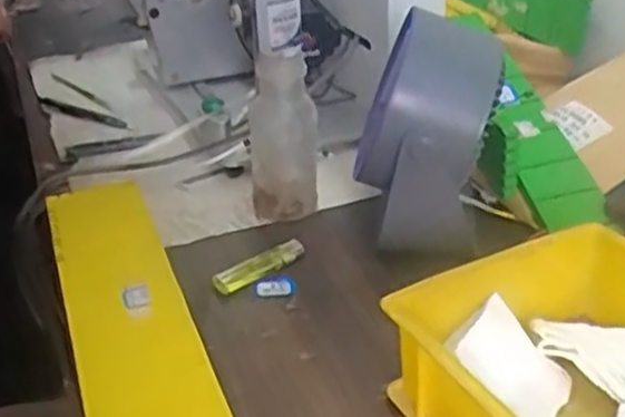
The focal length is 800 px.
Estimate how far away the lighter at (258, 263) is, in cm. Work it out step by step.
Edges: (215, 288), (303, 246)
True size ≈ 7.8 cm
Size in pixels = √((303 − 215)² + (288 − 246)²) = 98 px
Distance from the camera = focal length × true size ÷ size in pixels = 800 × 7.8 ÷ 98 = 63.7 cm
